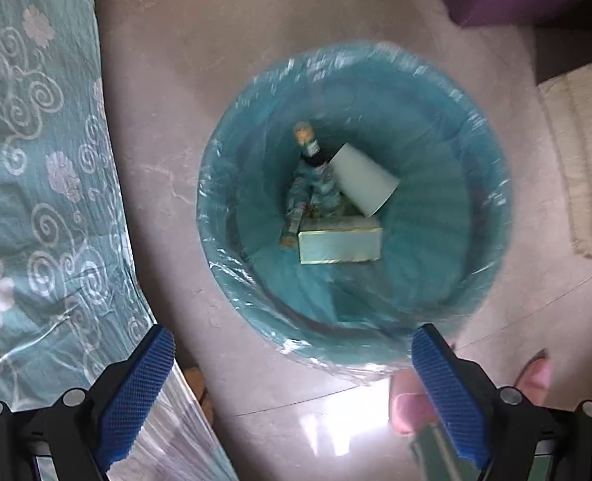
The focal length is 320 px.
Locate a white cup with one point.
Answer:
(365, 178)

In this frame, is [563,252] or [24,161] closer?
[24,161]

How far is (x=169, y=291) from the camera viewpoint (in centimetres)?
49.5

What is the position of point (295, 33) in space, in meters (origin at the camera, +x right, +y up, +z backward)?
(0.000, 0.340, -0.453)

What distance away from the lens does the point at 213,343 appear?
0.508m

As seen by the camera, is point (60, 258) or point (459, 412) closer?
point (459, 412)

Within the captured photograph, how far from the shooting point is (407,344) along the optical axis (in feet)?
0.747

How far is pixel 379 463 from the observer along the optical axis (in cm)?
54.9

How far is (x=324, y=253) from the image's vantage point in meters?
0.416

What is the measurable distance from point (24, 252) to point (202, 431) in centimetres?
32.0

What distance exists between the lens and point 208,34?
0.452 m

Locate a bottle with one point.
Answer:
[310,150]

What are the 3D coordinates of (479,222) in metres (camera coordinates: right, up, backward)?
(0.158, 0.016, -0.248)

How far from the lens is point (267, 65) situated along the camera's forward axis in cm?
46.1

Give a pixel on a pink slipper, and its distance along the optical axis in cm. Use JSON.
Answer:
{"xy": [405, 404], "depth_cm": 47.9}

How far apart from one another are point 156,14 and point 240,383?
0.684 metres

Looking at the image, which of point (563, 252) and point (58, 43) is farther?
point (563, 252)

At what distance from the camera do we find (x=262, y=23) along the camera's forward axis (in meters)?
0.451

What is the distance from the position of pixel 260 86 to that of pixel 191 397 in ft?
1.256

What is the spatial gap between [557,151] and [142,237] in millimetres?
784
